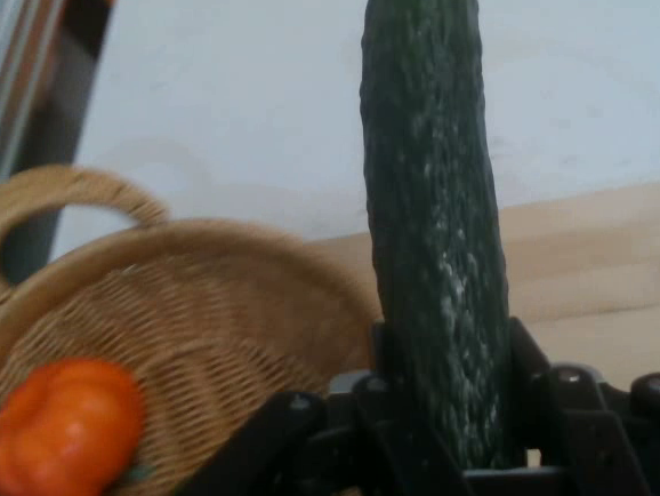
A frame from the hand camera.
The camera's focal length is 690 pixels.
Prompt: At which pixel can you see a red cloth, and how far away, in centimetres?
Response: Not in this picture

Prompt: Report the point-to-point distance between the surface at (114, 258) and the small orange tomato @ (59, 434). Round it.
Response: About 8 cm

